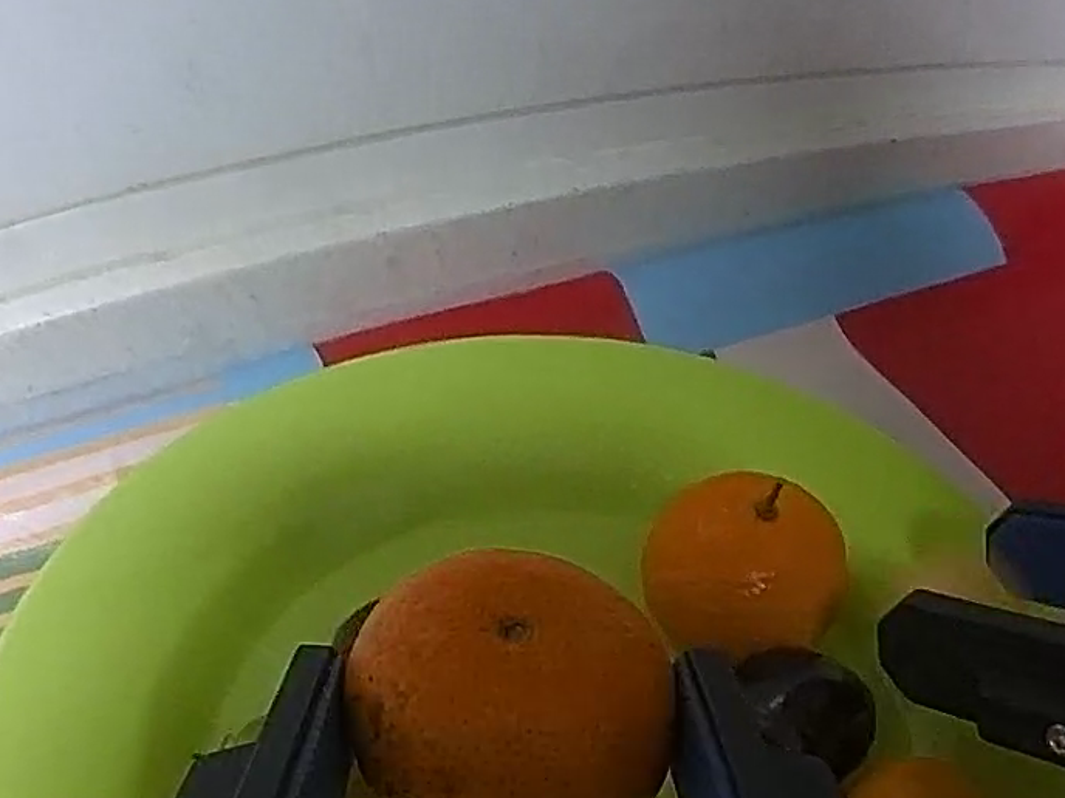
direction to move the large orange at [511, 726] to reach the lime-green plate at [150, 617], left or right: left
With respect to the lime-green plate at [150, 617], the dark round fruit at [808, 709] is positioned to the right in the frame.
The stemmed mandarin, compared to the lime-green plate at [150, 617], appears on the right side in the image.
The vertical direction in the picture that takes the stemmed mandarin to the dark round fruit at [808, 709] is down.
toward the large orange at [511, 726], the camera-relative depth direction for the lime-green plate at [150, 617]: closer
